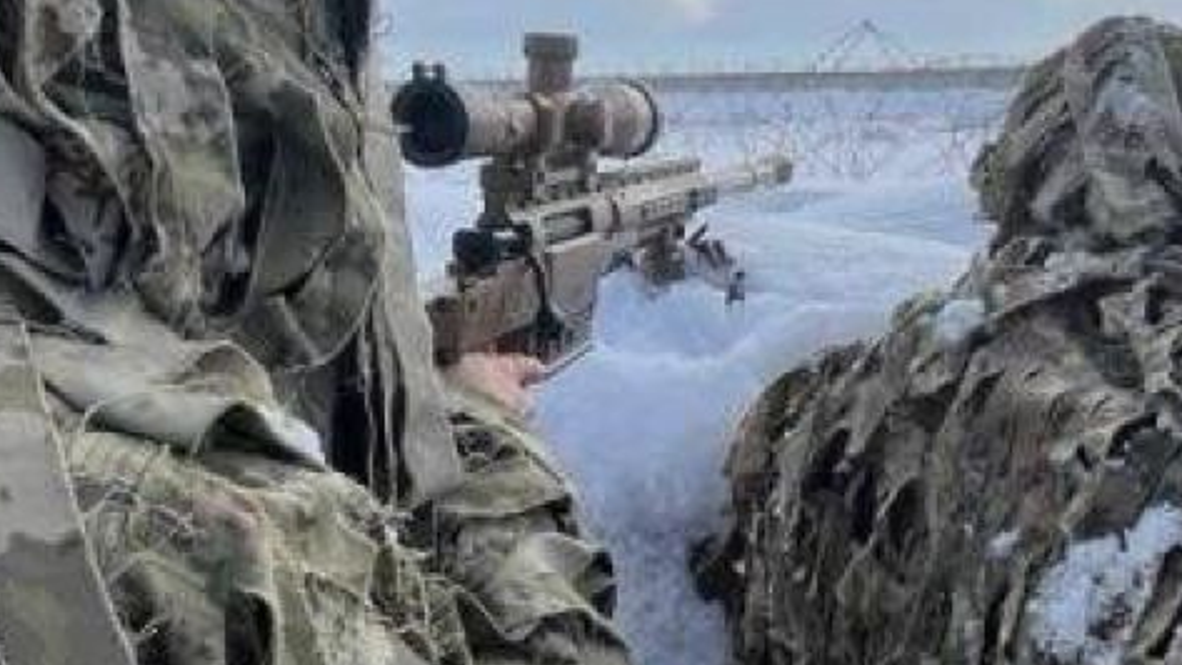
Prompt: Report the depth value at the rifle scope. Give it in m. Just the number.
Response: 1.678

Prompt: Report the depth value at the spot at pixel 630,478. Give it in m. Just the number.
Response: 1.282

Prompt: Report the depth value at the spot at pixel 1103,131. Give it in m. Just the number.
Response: 1.108

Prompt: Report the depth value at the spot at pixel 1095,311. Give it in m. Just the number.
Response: 1.036

